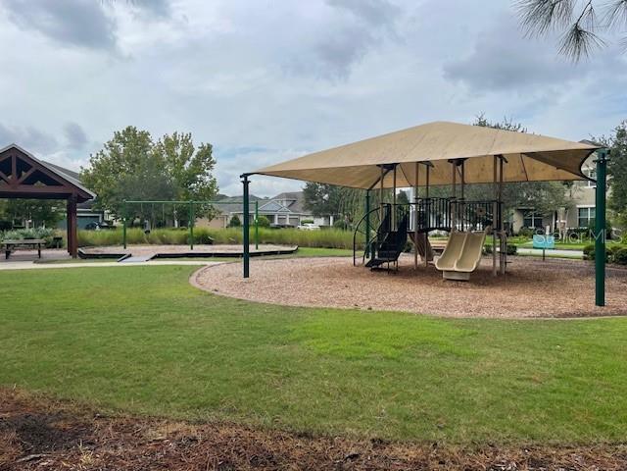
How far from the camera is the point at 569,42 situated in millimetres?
6602

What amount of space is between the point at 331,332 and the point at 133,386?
2.22 meters

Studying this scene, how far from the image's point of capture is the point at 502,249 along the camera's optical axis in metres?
11.4

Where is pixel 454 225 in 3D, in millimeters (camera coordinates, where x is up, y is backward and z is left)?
(247, -11953, -3382)

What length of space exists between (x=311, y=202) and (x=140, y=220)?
2952 centimetres

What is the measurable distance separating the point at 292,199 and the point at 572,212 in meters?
42.5

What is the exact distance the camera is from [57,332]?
5.56m

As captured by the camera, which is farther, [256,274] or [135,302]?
[256,274]

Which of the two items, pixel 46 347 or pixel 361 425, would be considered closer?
pixel 361 425

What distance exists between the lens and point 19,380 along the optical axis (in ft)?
13.1

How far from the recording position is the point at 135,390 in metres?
3.75

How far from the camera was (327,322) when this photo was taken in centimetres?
592

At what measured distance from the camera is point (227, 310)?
6.80m

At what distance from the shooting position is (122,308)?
22.9 feet

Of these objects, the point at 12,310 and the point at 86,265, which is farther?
the point at 86,265

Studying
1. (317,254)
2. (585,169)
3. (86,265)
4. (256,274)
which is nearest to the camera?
(256,274)

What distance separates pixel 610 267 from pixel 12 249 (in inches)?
751

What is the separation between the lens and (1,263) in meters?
14.7

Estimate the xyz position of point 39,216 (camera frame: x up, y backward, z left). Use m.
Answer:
(1.08, -28.03, 15.45)

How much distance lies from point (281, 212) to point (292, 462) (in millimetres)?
63688

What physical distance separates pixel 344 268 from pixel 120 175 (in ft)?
105

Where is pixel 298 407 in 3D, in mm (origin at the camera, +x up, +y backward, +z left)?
(-1173, -3389, 104)

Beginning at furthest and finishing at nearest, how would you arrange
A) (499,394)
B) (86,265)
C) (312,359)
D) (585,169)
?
(585,169) → (86,265) → (312,359) → (499,394)
